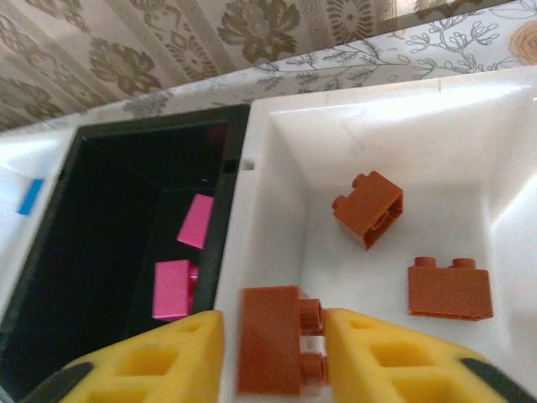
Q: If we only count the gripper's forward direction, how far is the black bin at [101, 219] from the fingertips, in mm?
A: In the pointing direction, the distance still to close between the jaws and the black bin at [101, 219] is 114 mm.
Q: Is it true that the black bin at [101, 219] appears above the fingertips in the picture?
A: Yes.
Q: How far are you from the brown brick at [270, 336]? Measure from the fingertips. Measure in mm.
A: The separation between the fingertips and the brown brick at [270, 336] measures 4 mm.
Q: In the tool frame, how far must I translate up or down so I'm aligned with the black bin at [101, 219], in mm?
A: The up/down offset of the black bin at [101, 219] from the tool axis, in the end effector's frame, is 26 mm down.
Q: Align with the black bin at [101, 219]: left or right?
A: In the photo, the black bin at [101, 219] is found to the left of the gripper.
